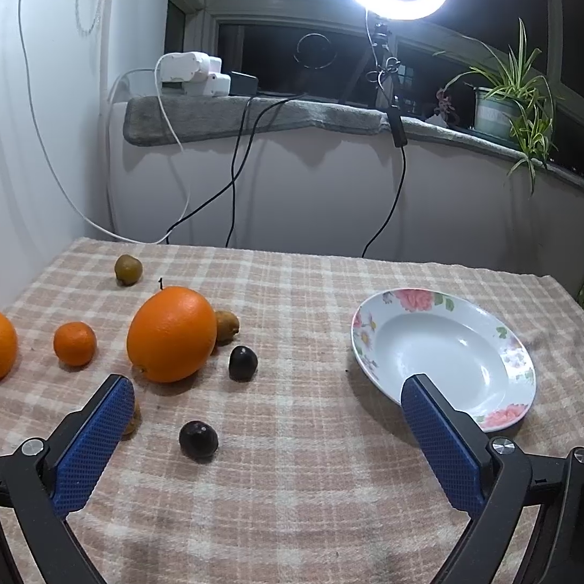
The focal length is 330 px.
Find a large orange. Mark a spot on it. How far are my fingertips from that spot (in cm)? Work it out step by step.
Where the fingertips would meet: pixel (266, 368), depth ≈ 13.1 cm
Large orange: pixel (172, 332), depth ≈ 21.6 cm
Ahead = object depth - fingertip depth = 21.6 - 13.1 = 8.5 cm
Right of the fingertips ≈ -6.5 cm
Down from the fingertips ≈ -0.1 cm
Total distance = sqrt(ahead^2 + right^2 + down^2) = sqrt(8.5^2 + (-6.5)^2 + (-0.1)^2) = 10.7 cm
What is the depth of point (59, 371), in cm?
22.8
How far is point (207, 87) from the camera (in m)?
0.45
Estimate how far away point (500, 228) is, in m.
0.55
